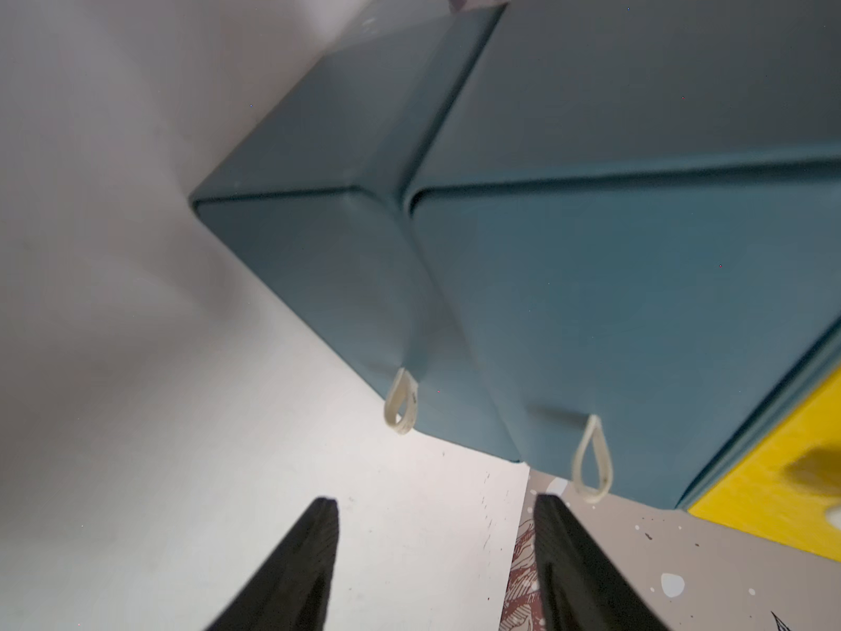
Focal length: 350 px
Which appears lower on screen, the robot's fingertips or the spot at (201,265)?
the robot's fingertips
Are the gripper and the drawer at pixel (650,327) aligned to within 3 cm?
no
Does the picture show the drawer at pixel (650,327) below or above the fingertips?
above
